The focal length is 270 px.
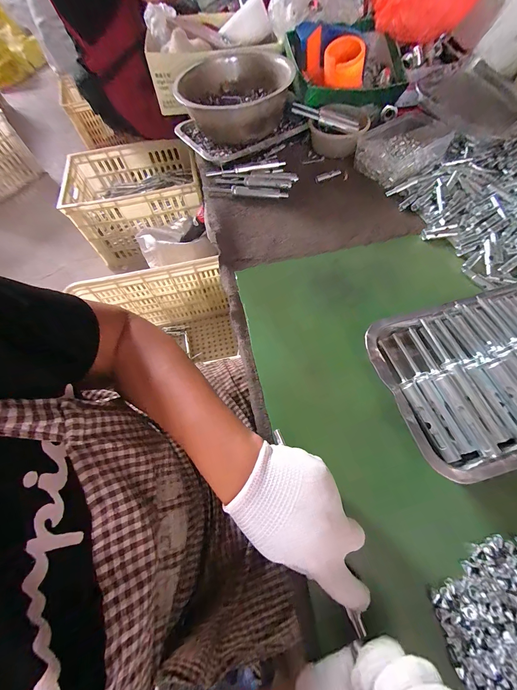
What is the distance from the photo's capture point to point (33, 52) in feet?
5.510

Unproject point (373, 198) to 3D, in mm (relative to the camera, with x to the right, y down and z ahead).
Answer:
(206, -264, 472)

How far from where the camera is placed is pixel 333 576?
209mm

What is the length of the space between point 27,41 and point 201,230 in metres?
2.026

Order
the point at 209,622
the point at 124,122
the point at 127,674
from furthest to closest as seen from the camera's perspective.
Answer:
the point at 124,122 → the point at 209,622 → the point at 127,674

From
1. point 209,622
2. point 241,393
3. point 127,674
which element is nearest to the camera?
point 127,674

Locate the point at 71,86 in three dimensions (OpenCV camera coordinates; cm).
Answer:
(-81.4, -113.0, 115.1)

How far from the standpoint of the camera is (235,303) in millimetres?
389

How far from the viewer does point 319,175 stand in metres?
0.499

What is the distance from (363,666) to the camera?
0.191 metres

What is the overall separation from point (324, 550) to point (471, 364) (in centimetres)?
24.4

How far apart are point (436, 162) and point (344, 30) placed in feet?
0.969

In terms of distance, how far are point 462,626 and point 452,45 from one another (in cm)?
98.7

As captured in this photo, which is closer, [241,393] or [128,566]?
[128,566]

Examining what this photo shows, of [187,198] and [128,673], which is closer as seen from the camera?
[128,673]

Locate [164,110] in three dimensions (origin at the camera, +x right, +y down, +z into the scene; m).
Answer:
(-0.228, -0.572, 0.641)

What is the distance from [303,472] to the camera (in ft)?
0.727

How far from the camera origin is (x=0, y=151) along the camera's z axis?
125.6 centimetres

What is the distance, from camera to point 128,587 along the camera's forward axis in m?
0.194

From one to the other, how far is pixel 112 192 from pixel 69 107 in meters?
0.498

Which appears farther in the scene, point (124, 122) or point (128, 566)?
point (124, 122)

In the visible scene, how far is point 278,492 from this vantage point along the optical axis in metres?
0.213

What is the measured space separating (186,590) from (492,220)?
660 millimetres
